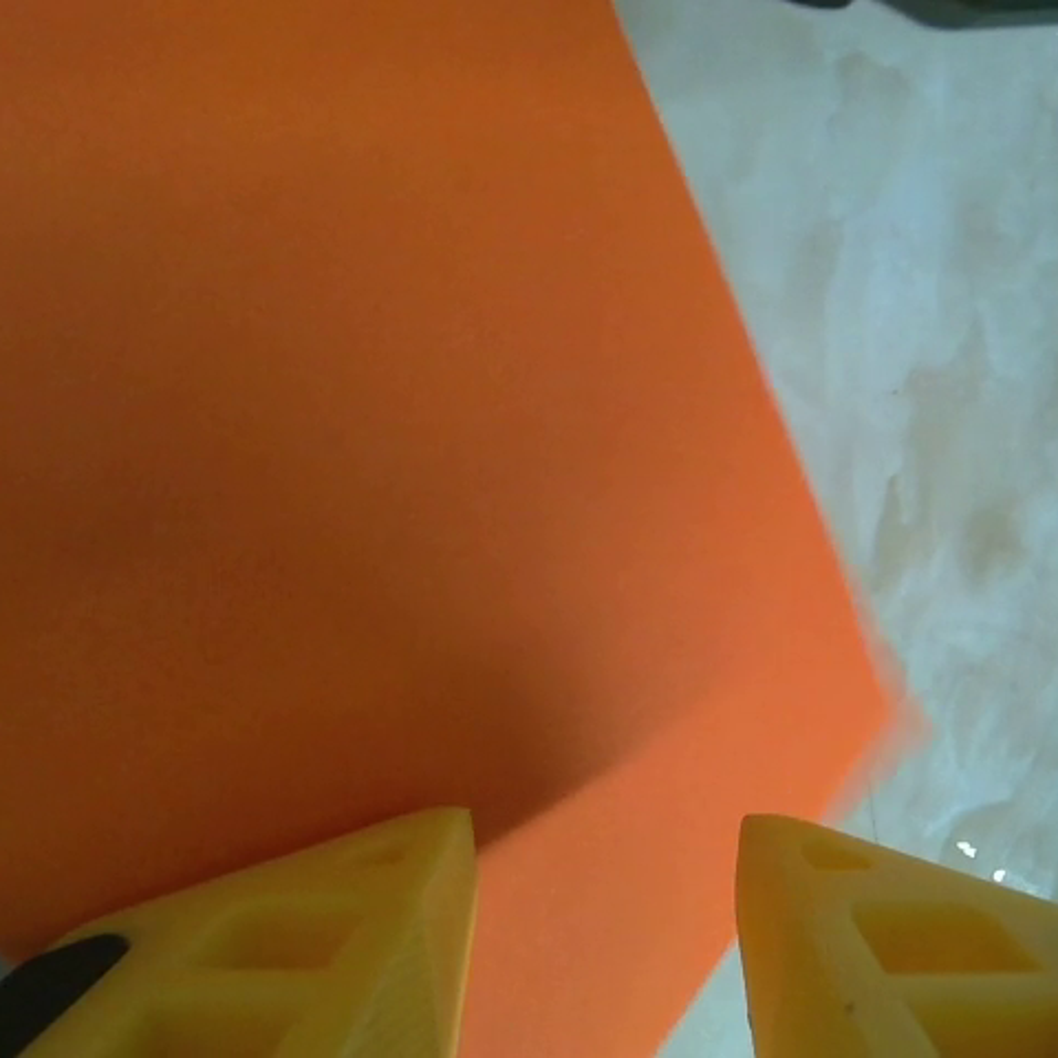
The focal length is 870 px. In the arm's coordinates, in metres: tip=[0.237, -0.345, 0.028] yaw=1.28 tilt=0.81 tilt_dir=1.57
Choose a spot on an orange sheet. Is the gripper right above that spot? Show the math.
Orange sheet: pixel (358, 490)
Spot straight below the gripper: (535, 809)
Error right in the image ≈ -0.020 m
Error up in the image ≈ 0.041 m
Image right, in the arm's axes = (cos(yaw), sin(yaw)) = (cos(1.28), sin(1.28)) = (0.287, 0.958)
Image up, in the arm's axes = (-sin(yaw), cos(yaw)) = (-0.958, 0.287)
Move = error right * image right + error up * image up = -0.020 * (0.287, 0.958) + 0.041 * (-0.958, 0.287) = (-0.045, -0.007) m
New position = tip + move = (0.237, -0.345) + (-0.045, -0.007) = (0.192, -0.352) m
Length of the move = sqrt((-0.045)^2 + (-0.007)^2) = 0.046 m
Lined up (within 0.02 m)? 0.046 >= 0.02, so no
